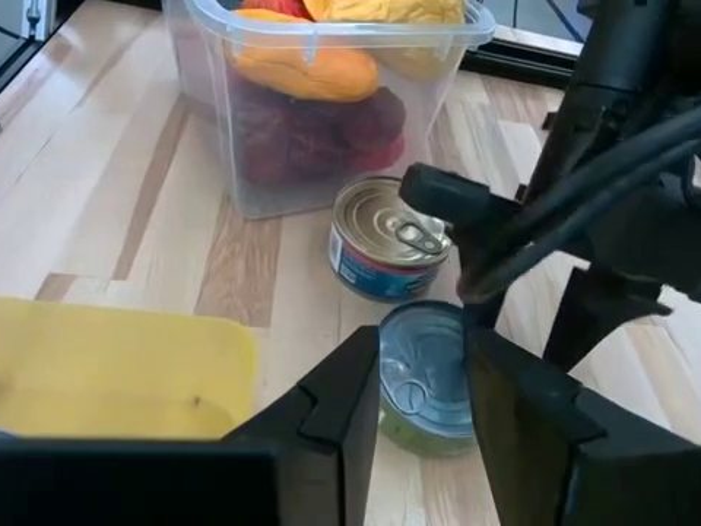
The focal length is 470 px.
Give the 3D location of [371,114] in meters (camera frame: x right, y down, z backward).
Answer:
(0.015, -0.099, -0.317)

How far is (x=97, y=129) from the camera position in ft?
1.285

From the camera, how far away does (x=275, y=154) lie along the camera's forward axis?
1.031ft

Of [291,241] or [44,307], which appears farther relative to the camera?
[291,241]

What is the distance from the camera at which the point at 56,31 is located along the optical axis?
477mm

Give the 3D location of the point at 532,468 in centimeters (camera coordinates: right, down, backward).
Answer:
(2.7, 3.1, -6.9)

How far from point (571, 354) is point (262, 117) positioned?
23.0 cm

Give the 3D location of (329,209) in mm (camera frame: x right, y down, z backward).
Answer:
(-16, -42, -376)

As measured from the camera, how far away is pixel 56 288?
289 mm

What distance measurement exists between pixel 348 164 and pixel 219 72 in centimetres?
11.1

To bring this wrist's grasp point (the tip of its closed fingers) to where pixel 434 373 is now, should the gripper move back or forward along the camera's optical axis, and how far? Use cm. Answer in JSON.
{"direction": "forward", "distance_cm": 14.6}

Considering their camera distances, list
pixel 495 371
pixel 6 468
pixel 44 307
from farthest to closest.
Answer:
pixel 44 307
pixel 495 371
pixel 6 468

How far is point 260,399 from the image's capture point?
265 millimetres

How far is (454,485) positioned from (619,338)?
182 mm

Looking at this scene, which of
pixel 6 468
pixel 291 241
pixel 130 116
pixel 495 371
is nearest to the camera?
pixel 6 468

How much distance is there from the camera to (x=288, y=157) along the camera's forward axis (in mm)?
320

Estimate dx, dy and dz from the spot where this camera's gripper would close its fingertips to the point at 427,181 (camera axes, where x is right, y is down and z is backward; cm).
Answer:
(1.9, -5.7, -11.3)

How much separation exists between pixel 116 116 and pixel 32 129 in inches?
2.36

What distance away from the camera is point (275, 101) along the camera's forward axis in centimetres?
28.9

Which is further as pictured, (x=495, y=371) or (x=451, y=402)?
(x=451, y=402)

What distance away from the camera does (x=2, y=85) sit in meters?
0.407

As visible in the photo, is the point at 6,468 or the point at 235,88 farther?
the point at 235,88

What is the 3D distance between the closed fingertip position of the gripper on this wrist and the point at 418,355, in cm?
15.5

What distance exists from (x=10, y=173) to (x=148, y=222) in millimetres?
105

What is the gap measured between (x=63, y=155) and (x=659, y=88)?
1.262 ft

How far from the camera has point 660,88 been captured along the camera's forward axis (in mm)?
194

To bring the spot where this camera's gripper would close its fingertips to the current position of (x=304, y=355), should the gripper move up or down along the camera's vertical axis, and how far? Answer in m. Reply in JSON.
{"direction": "down", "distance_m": 0.036}
